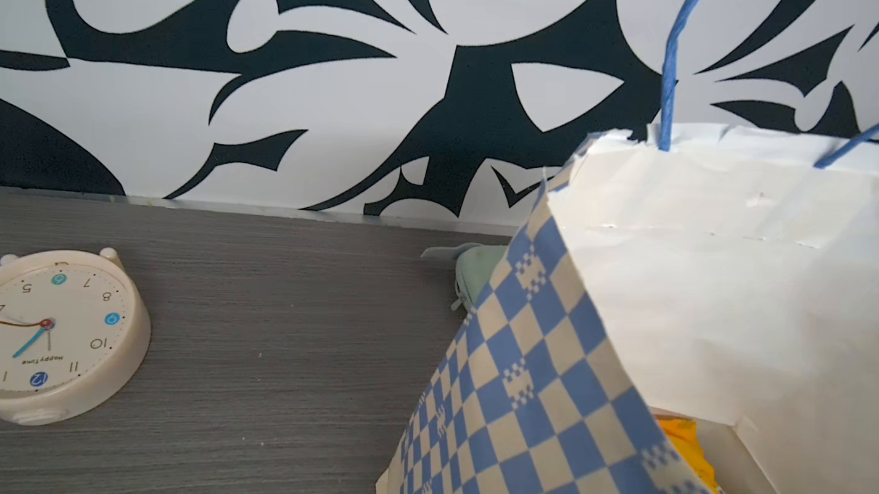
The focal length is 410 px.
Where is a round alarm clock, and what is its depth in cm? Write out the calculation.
Location: (39, 343)
Edge pixels: (33, 254), (48, 422)
Size in pixels = sqrt((48 - 33)**2 + (422 - 254)**2) = 169 px
Real size ~ 13.2 cm
Depth = focal length * real size / size in pixels = 410 * 13.2 / 169 = 32.0 cm
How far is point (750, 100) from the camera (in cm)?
43.7
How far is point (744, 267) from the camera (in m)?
0.226
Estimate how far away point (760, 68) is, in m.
0.411
